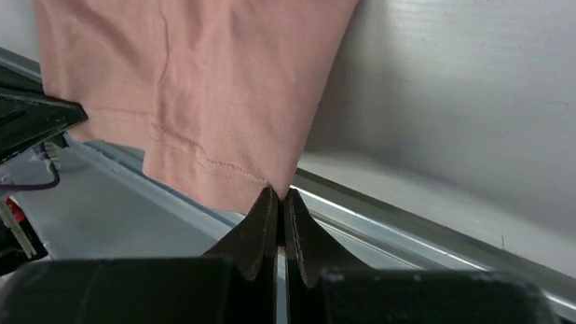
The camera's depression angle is 41 deg.
